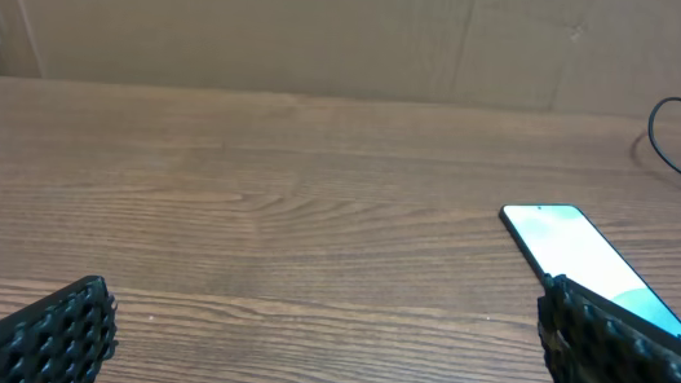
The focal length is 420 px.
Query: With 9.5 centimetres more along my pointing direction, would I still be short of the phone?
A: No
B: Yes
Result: B: Yes
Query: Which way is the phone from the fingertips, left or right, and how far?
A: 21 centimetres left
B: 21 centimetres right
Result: B: 21 centimetres right
